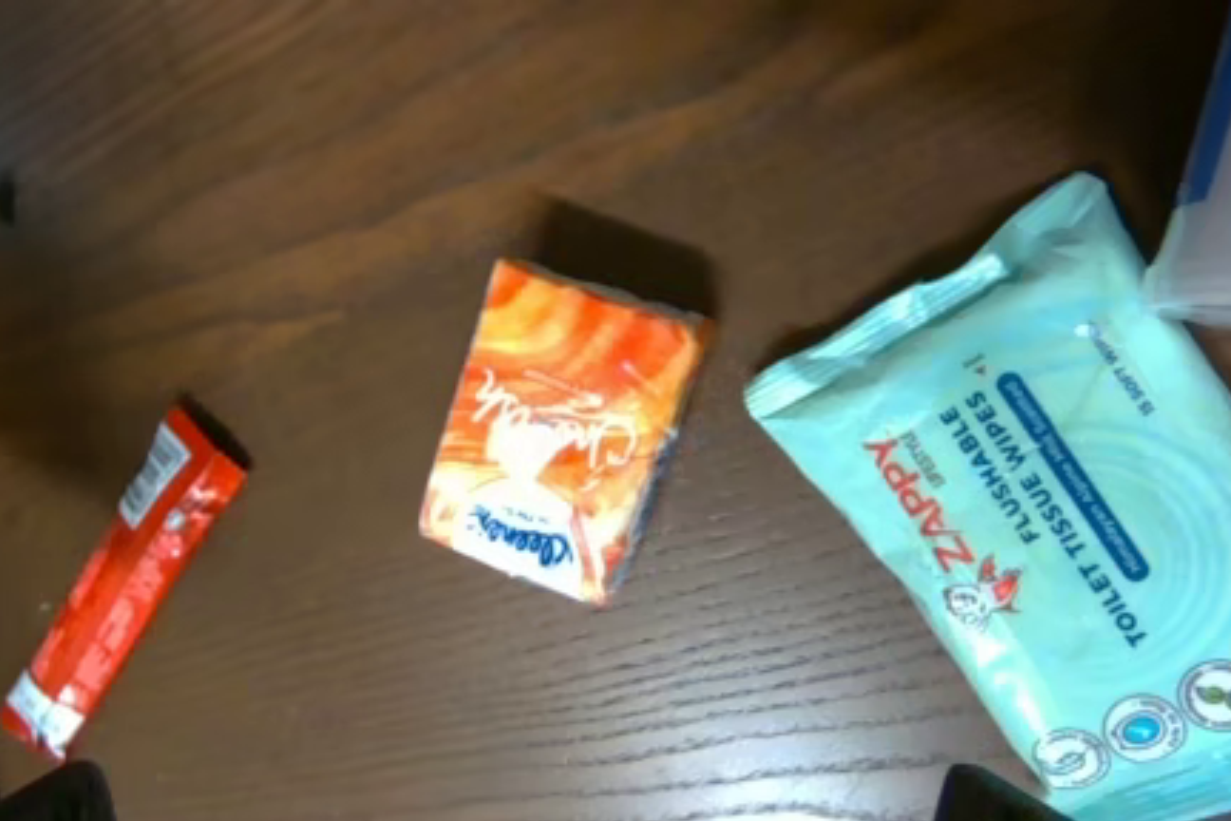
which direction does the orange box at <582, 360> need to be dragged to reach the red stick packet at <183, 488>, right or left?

Left

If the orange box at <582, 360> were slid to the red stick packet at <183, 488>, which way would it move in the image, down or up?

Down

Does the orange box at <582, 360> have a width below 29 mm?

No

